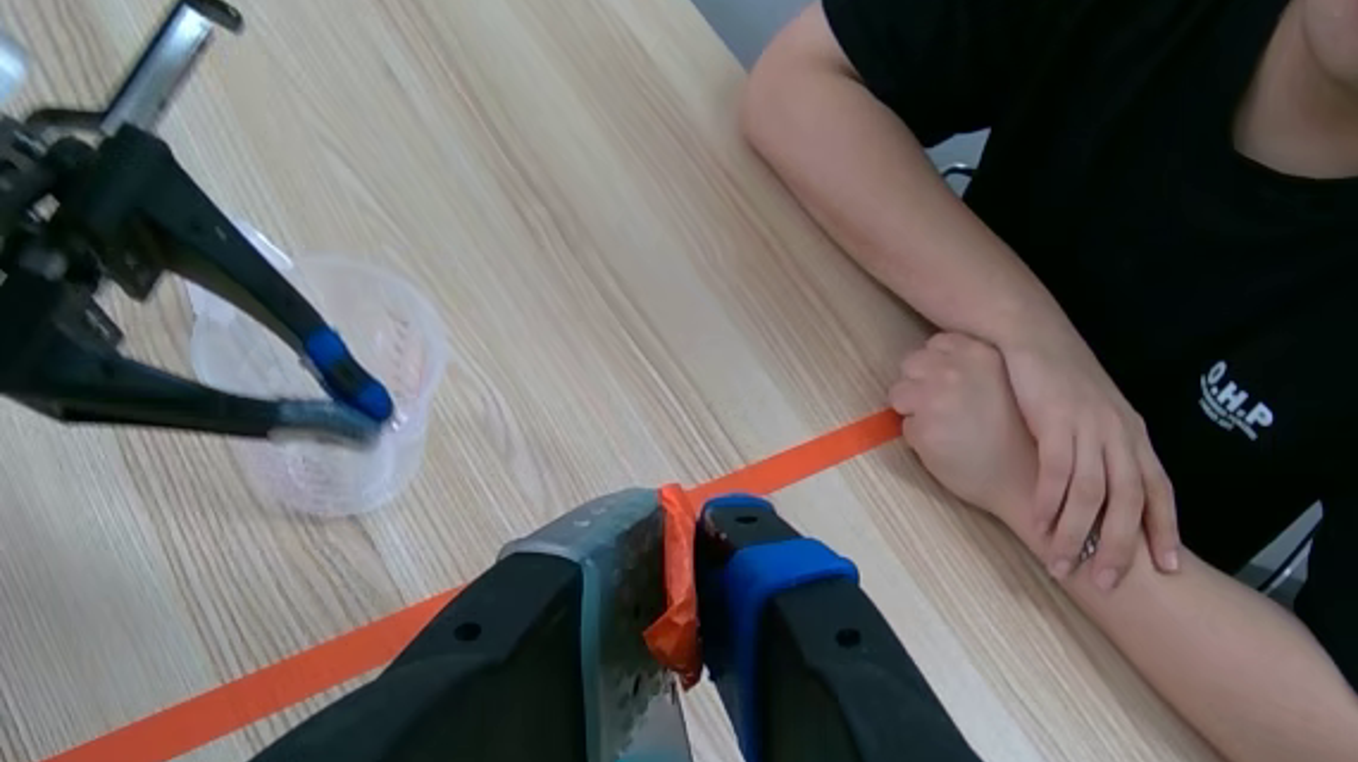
Loading items starting from the right side of the image, is the cup at pixel [384, 320] loaded after or before the forearm at pixel [839, 148]? after
If a loop walks image rows from top to bottom, which of the forearm at pixel [839, 148] or the cup at pixel [384, 320] does it hit last? the cup
With a horizontal ruler's zero at the left edge of the photo, which has the larger reading, the forearm at pixel [839, 148] or the cup at pixel [384, 320]? the forearm
